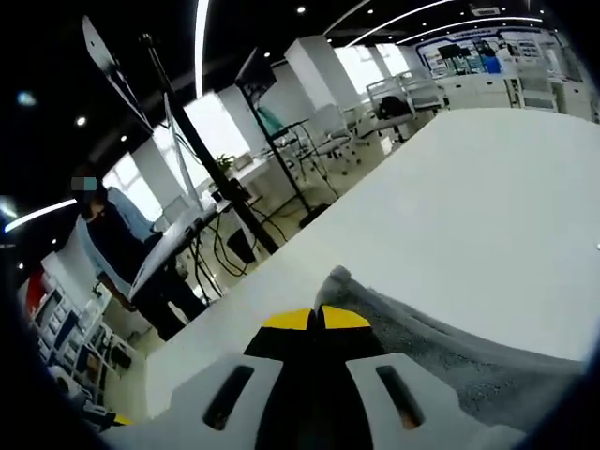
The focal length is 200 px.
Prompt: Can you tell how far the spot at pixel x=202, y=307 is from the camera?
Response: 1.11 m

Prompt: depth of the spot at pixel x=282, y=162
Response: 1.56 m

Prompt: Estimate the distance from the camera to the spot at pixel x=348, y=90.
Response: 3.58 m

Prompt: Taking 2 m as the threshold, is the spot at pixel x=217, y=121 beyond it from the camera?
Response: Yes

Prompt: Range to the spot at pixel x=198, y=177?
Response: 3.68 m

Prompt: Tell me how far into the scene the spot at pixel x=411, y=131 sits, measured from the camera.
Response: 2.67 m

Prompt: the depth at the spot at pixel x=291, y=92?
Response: 4.01 m

